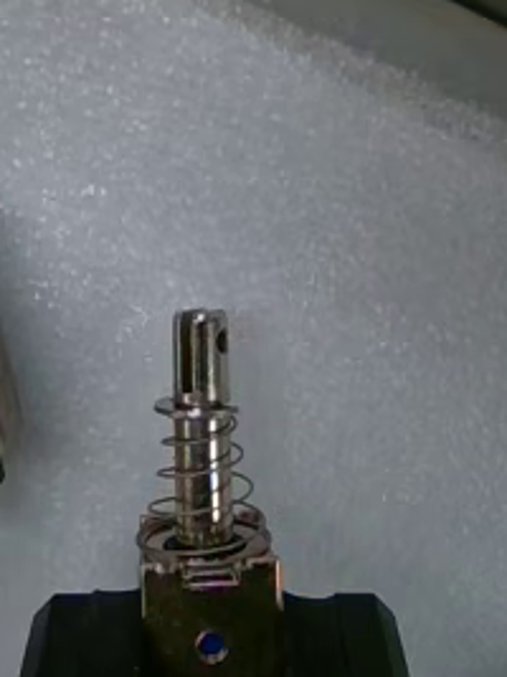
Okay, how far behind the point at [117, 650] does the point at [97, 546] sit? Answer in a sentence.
Taking the point at [117, 650] as the reference, the point at [97, 546] is farther away by 0.028 m.
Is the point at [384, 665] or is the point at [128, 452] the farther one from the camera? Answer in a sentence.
Depth comparison of the point at [384, 665] and the point at [128, 452]: the farther is the point at [128, 452].
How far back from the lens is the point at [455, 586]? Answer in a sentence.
From the lens, the point at [455, 586] is about 0.132 m away.
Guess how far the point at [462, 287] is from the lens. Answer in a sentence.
Along the camera's viewing axis, the point at [462, 287] is 0.118 m out.
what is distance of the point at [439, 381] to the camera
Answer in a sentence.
From where the picture was taken, the point at [439, 381] is about 0.122 m away.
